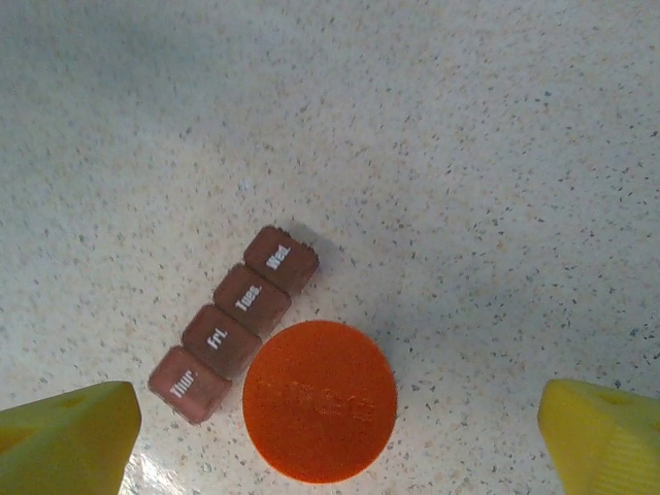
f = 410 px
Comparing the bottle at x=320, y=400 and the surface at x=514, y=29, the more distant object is the surface at x=514, y=29.
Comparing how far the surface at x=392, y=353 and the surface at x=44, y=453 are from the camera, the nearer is the surface at x=44, y=453.
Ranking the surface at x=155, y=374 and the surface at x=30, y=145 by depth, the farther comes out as the surface at x=30, y=145.
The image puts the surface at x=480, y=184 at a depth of 26.3cm.
